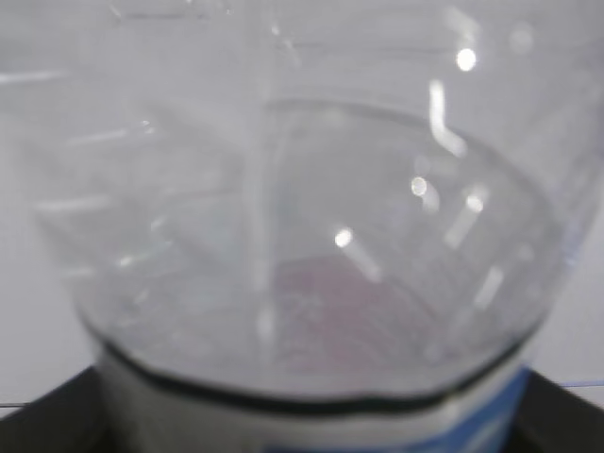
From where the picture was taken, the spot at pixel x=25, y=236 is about 469 millimetres away.
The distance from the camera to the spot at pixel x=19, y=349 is 437 millimetres.
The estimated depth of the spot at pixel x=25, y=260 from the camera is 463 millimetres.
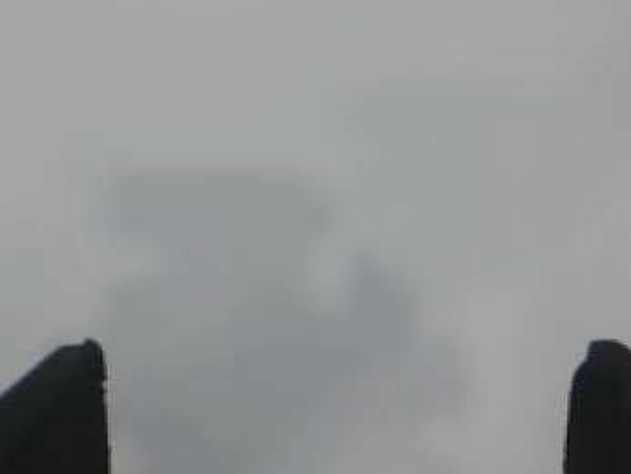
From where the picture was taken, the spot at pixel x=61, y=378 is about 103 millimetres away.
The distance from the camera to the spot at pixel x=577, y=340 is 370 millimetres.
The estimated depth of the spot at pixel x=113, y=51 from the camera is 478 millimetres.
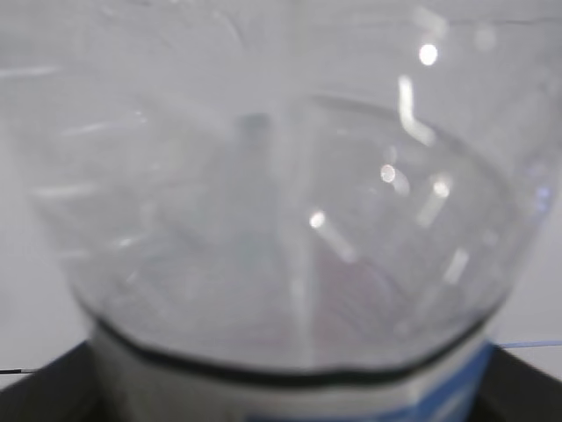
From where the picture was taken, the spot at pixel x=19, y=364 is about 432 millimetres away.
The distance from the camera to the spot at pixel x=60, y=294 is 455 millimetres.
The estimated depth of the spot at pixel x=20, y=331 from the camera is 443 millimetres.
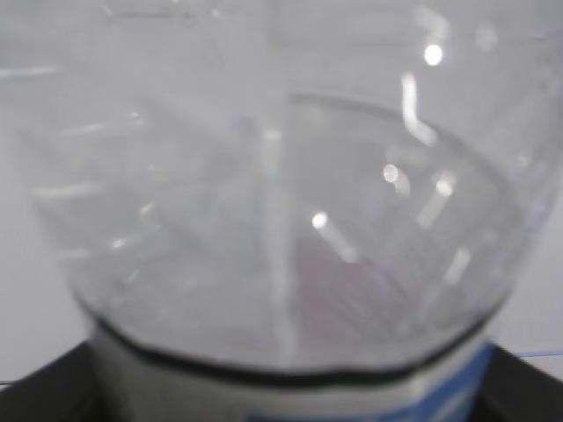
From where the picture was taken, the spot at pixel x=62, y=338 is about 419 millimetres away.
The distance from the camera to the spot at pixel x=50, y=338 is 422 millimetres.
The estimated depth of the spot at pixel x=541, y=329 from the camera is 320 millimetres.
